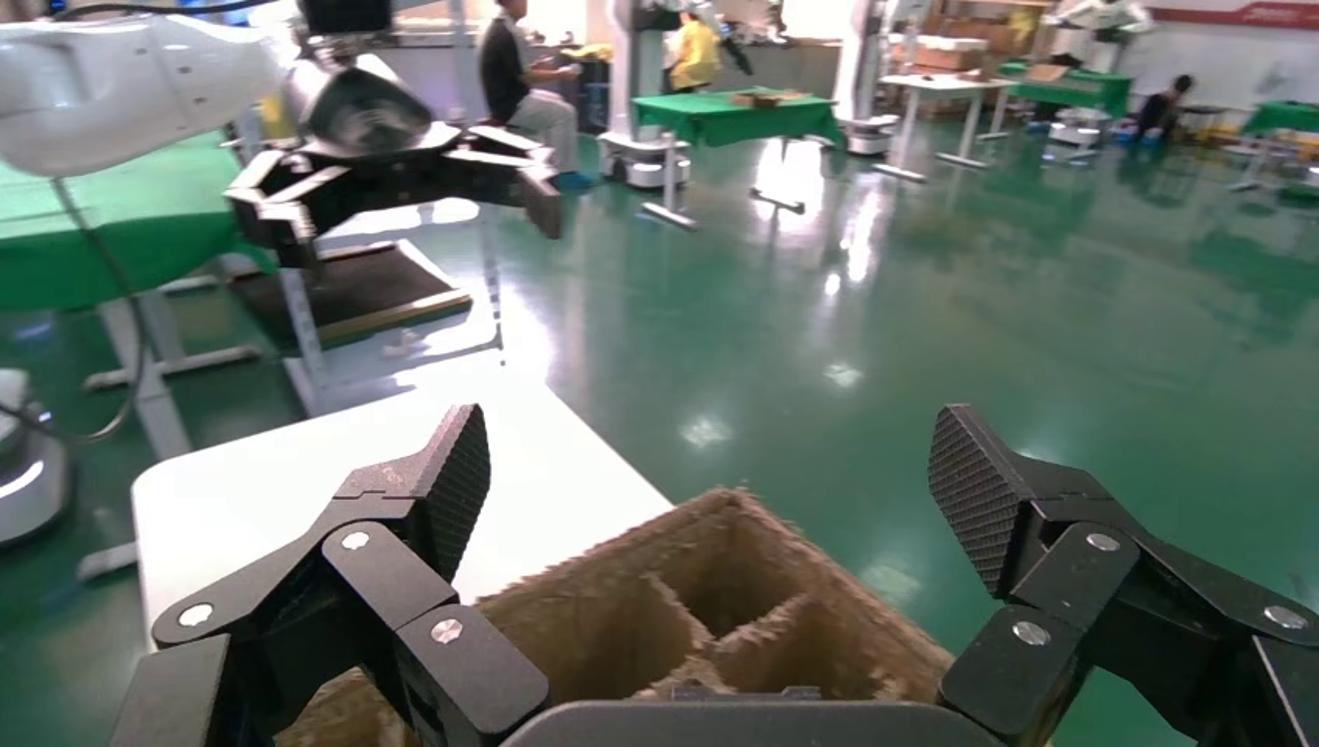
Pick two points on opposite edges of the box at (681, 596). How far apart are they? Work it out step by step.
Actual span ≈ 24.1 cm
Endpoints: (490, 598), (874, 594)
Apparent span = √((874 - 490)² + (598 - 594)²) = 384 px
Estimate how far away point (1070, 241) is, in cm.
377.6
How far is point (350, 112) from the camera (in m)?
0.360
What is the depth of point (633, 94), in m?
4.505
